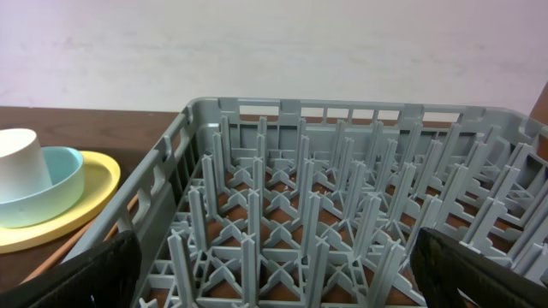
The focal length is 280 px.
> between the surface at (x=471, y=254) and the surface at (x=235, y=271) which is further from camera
surface at (x=235, y=271)
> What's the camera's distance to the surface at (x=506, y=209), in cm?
35.5
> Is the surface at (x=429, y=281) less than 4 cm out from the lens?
No.
